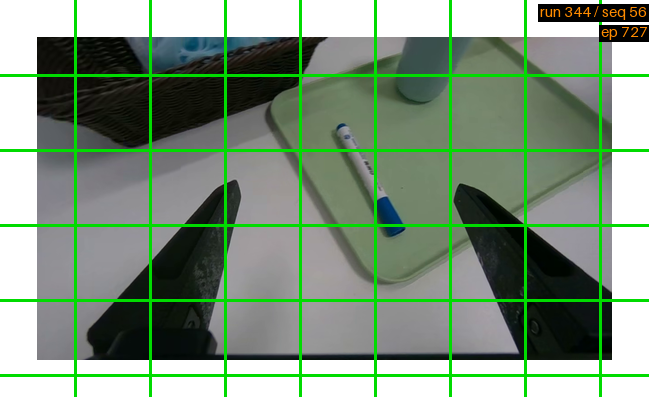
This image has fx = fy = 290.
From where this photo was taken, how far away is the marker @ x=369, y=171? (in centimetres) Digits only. 30.9
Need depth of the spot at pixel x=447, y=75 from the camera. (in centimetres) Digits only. 33.8
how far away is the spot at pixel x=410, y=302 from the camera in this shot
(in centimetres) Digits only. 26.4
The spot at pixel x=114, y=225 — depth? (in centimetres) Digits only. 28.6
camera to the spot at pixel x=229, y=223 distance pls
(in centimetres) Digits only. 11.3
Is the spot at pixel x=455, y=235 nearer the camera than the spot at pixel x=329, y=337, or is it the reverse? spot at pixel x=329, y=337
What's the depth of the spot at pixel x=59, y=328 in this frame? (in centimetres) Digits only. 24.2
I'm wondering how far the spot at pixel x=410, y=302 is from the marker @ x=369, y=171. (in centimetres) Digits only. 13.6
